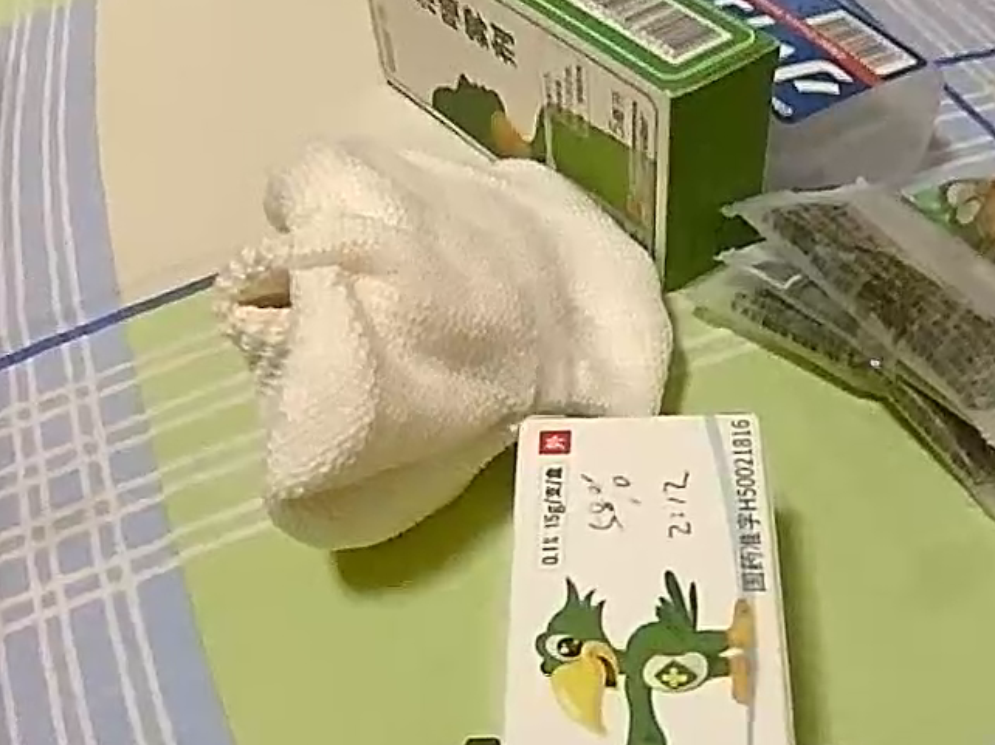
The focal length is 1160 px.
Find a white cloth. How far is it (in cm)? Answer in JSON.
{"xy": [454, 330], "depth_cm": 18.8}
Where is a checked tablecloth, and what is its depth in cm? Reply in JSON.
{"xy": [5, 501], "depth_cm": 21.3}
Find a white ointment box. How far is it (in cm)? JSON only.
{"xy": [656, 655], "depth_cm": 15.3}
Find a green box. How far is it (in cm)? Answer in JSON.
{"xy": [563, 51], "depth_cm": 22.4}
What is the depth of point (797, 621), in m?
0.20
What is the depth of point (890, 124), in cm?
26.1
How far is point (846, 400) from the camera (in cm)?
23.1
